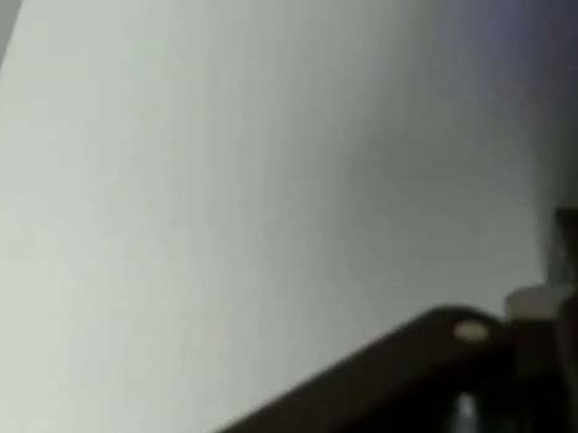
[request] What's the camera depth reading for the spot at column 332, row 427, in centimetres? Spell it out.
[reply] ten centimetres
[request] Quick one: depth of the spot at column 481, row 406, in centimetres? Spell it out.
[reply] twelve centimetres
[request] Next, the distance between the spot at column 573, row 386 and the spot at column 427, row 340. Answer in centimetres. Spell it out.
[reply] two centimetres
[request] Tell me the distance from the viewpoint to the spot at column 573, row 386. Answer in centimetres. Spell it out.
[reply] ten centimetres
